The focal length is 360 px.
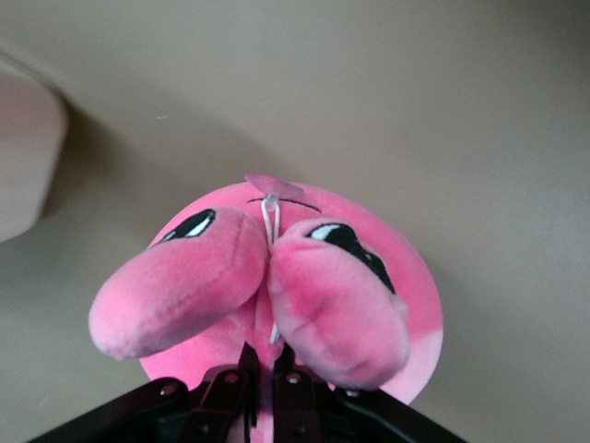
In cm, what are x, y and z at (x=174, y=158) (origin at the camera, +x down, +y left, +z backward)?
(-7.1, 13.5, -39.2)

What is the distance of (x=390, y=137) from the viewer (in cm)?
35.8

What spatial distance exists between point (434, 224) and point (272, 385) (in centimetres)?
29.8

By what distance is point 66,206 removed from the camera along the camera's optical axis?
425 mm

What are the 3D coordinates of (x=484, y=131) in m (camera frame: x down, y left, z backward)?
(-0.089, -0.183, -0.346)

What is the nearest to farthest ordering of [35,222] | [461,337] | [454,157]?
[454,157]
[461,337]
[35,222]

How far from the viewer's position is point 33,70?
38.8 cm

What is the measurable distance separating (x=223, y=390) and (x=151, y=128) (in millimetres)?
344

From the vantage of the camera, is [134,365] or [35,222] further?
[134,365]

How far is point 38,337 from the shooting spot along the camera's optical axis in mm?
481

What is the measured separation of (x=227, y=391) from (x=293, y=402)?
0.02m

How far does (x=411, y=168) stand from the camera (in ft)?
1.19

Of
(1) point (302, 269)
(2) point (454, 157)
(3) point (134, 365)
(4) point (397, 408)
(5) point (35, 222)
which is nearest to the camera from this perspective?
(4) point (397, 408)

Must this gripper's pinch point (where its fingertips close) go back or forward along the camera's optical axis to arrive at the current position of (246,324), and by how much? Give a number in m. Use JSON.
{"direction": "back", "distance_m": 0.027}

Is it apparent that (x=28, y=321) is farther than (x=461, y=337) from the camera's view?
Yes

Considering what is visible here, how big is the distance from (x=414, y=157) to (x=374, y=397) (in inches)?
11.62

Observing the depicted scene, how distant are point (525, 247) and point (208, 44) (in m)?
0.39

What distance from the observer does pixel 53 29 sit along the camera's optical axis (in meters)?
0.37

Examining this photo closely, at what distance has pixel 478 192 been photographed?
0.36 meters

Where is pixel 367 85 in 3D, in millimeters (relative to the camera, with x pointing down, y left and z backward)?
(-135, -69, -349)

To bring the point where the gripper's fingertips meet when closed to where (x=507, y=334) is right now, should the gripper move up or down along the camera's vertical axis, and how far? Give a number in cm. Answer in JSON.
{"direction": "down", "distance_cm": 6.5}

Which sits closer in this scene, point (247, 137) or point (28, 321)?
point (247, 137)

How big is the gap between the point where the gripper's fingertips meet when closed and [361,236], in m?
0.07

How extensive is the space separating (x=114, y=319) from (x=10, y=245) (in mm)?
470

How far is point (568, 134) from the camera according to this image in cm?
33.8

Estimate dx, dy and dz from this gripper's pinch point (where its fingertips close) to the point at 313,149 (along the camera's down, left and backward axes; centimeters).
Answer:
(-13.5, -2.8, -20.7)

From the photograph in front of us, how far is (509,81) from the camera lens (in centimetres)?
33.3
